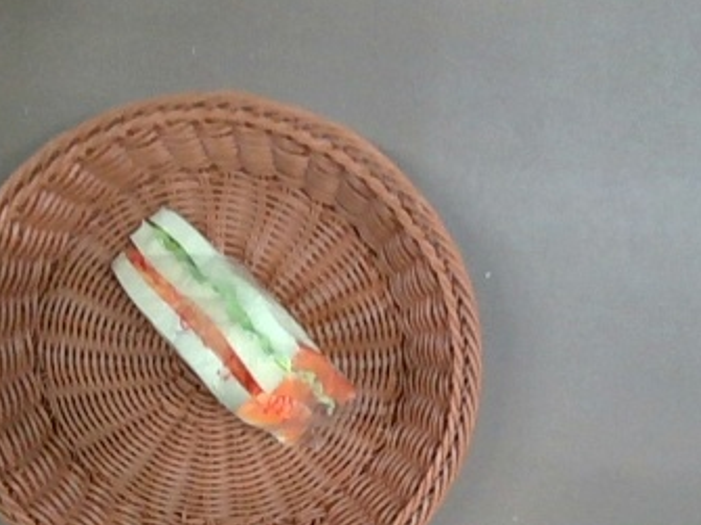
Locate the basket with one point. If something is missing from the image, reply "none". (42, 484)
